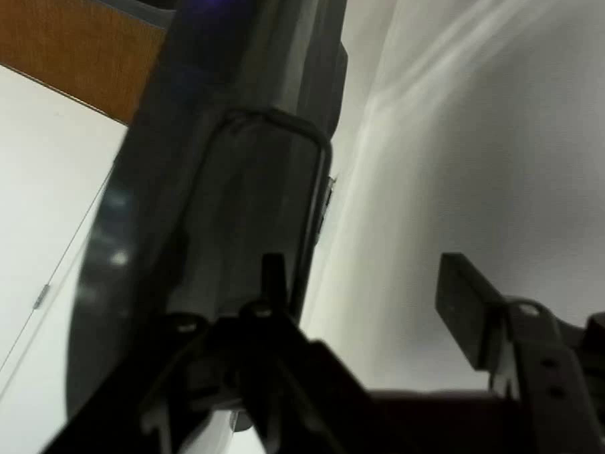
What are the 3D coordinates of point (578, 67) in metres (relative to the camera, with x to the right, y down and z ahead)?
(0.257, -0.149, 0.478)

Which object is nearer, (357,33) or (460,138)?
(460,138)

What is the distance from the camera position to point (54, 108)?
2.564 metres

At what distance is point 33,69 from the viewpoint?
2434 mm

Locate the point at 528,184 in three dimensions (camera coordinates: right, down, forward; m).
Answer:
(0.210, -0.039, 0.473)

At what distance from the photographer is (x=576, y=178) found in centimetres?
42.5

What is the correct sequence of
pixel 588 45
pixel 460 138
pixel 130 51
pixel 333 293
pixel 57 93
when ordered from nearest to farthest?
pixel 588 45, pixel 460 138, pixel 333 293, pixel 130 51, pixel 57 93

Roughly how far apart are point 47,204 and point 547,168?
8.125 feet

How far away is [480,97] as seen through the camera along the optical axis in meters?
0.609

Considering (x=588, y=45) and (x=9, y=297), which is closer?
(x=588, y=45)

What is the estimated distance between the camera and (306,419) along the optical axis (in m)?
0.084

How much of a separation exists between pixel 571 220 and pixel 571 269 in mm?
43

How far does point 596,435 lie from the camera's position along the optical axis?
0.255ft

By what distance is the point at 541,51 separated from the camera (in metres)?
0.539

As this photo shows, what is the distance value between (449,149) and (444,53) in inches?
8.33

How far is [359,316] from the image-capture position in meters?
0.651

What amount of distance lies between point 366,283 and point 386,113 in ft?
1.135

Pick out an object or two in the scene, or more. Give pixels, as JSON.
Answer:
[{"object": "dark lid", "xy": [247, 188]}]
